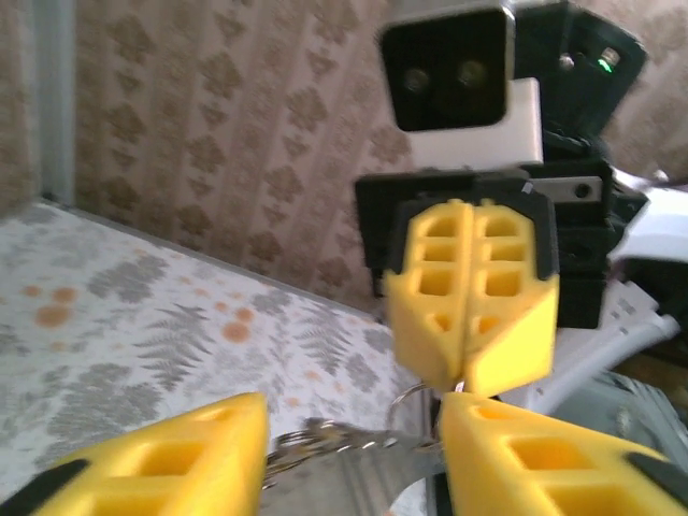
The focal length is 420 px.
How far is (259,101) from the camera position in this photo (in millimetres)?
658

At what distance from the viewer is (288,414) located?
0.555 meters

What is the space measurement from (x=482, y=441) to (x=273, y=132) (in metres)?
0.672

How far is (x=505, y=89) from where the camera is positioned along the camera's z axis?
14.0 cm

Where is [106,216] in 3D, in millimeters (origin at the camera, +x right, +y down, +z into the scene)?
(-468, -82, 808)

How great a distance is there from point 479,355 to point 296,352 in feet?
1.852

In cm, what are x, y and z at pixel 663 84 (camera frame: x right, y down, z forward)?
(45.0, -24.8, 59.1)

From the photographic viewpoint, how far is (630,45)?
197 millimetres

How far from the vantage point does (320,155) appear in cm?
69.3

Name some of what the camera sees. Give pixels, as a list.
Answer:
- keyring (332, 432)

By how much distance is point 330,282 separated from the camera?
32.51 inches

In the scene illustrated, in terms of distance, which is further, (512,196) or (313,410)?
(313,410)

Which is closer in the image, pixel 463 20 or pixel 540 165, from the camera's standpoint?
pixel 463 20

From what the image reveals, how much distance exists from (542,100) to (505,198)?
0.306 ft

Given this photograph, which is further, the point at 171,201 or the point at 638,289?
the point at 171,201

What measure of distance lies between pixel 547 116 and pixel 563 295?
0.316ft

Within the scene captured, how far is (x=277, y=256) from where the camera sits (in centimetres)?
80.9

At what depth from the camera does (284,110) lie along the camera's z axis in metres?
0.661
